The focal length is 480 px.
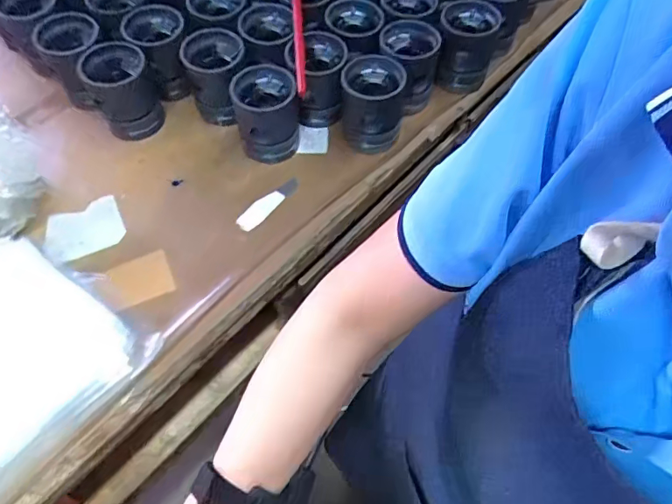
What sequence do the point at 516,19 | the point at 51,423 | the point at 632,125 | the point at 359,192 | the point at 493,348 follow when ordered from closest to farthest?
1. the point at 632,125
2. the point at 493,348
3. the point at 51,423
4. the point at 359,192
5. the point at 516,19

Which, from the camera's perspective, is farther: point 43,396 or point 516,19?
point 516,19

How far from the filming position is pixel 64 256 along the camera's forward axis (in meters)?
0.687

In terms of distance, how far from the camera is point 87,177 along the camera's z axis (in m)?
0.813

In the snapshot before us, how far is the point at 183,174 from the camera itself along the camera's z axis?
748 mm

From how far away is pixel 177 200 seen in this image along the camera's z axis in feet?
2.493

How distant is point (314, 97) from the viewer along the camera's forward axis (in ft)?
2.518

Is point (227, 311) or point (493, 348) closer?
point (493, 348)

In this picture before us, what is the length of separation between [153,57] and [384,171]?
405mm

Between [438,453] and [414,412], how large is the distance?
0.063 meters

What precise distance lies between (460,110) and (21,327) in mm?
725

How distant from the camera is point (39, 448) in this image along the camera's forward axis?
0.537 meters

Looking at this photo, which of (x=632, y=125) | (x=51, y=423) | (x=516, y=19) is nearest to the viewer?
(x=632, y=125)

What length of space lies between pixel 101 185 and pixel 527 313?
0.739 meters

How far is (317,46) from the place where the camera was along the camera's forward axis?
794 millimetres

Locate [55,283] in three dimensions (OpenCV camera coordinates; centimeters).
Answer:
(-36.2, 4.1, 62.5)

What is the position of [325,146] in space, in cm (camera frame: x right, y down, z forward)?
(-1.8, -17.4, 79.9)

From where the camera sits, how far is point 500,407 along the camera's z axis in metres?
0.316

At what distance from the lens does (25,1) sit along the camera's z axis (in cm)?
79.6

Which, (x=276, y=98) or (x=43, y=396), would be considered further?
(x=276, y=98)

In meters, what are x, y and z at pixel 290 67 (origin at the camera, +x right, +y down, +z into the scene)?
(-0.069, -0.282, 0.744)

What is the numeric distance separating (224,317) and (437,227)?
1.355ft

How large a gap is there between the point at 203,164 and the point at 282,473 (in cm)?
53.0
